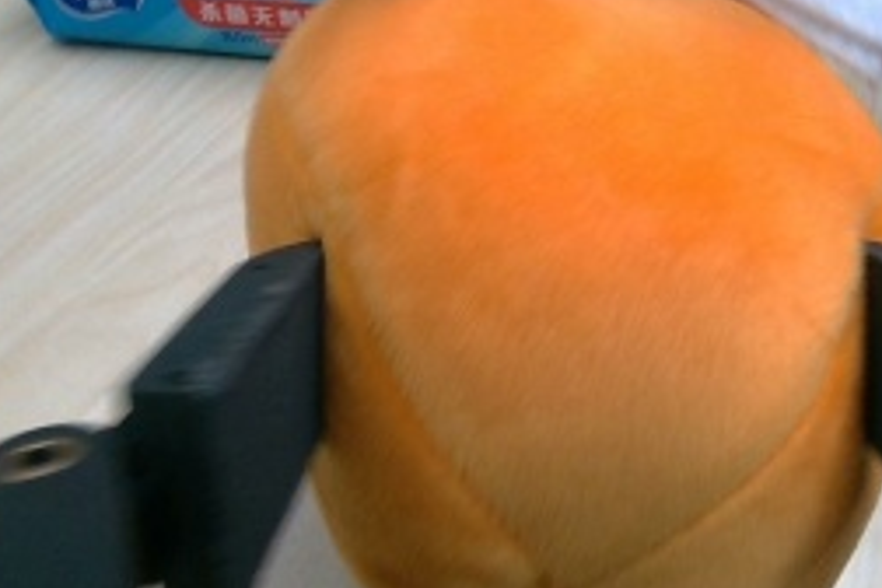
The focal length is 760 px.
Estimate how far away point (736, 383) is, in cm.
7.2
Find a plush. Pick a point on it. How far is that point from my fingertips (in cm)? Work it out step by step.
Where the fingertips would meet: at (586, 289), depth ≈ 11.4 cm
Plush: at (579, 166), depth ≈ 7.9 cm
Ahead = object depth - fingertip depth = 7.9 - 11.4 = -3.5 cm
Right of the fingertips ≈ -0.4 cm
Down from the fingertips ≈ -1.5 cm
Straight-line distance = sqrt(ahead^2 + right^2 + down^2) = sqrt((-3.5)^2 + (-0.4)^2 + (-1.5)^2) = 3.8 cm
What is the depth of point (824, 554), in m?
0.083
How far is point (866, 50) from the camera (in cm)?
12.9
